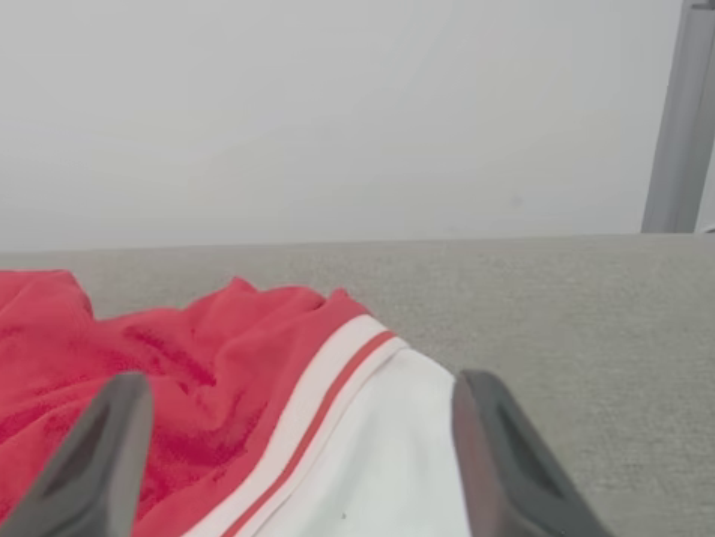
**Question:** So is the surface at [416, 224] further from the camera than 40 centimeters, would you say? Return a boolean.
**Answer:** true

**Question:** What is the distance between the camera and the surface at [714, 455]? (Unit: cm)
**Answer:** It's roughly 28.3 centimeters from the lens.

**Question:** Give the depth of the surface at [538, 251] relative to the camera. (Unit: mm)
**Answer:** That's 430 millimeters.

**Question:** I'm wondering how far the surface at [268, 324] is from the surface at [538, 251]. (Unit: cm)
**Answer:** 22.1 centimeters

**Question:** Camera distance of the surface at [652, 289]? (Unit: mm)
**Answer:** It's 392 millimeters away.

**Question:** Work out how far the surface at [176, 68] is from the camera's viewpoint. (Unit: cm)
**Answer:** That's 57.7 centimeters.

